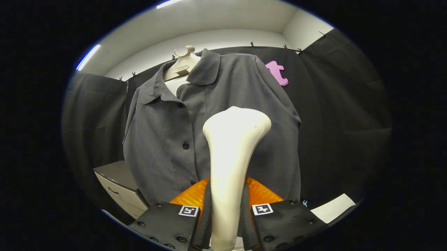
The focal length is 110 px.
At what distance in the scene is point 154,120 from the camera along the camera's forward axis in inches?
9.45

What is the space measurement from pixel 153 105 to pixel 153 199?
1.020ft

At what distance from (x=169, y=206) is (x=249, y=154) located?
0.10 meters

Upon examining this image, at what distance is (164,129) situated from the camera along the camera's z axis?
0.770ft

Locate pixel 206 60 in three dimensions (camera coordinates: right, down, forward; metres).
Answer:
(-0.050, -0.191, 0.222)

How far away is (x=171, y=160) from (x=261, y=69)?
12.03 inches

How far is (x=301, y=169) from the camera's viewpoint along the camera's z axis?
2.490ft

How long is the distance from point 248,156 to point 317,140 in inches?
37.83

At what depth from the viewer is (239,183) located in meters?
0.10

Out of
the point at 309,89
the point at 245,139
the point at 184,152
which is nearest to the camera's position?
the point at 245,139

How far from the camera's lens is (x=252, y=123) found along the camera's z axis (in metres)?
0.13

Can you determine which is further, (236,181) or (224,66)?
(224,66)

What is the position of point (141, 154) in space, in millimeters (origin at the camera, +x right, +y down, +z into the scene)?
(-232, 76, 239)

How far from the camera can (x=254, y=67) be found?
0.22m

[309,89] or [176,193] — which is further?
[309,89]

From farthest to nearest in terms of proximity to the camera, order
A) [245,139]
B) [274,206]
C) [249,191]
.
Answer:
[245,139], [249,191], [274,206]

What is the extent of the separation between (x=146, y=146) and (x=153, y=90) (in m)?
0.17

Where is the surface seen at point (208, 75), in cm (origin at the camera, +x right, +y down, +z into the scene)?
(-3.9, -14.1, 22.5)

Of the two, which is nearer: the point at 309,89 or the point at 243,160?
the point at 243,160

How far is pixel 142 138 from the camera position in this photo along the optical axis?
0.24 meters

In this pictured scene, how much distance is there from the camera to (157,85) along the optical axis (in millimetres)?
235

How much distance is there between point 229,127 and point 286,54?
1266 millimetres

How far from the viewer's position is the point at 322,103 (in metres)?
0.72
